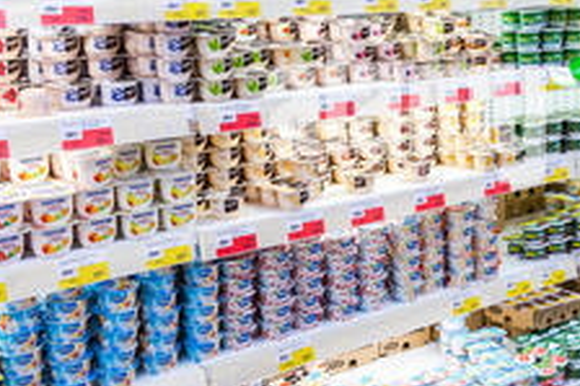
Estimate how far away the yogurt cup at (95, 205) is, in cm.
209.6
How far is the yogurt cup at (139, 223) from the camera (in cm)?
217.0
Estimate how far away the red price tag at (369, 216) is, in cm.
251.4
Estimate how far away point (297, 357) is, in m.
2.426
